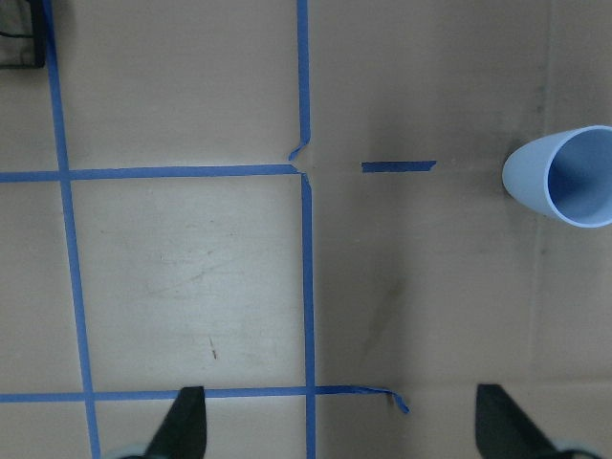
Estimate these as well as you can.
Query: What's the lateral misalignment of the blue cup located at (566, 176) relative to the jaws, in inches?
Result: Right: 9.3 inches.
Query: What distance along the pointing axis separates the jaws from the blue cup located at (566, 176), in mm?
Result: 275 millimetres.
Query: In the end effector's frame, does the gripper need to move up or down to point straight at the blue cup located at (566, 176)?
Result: Up.
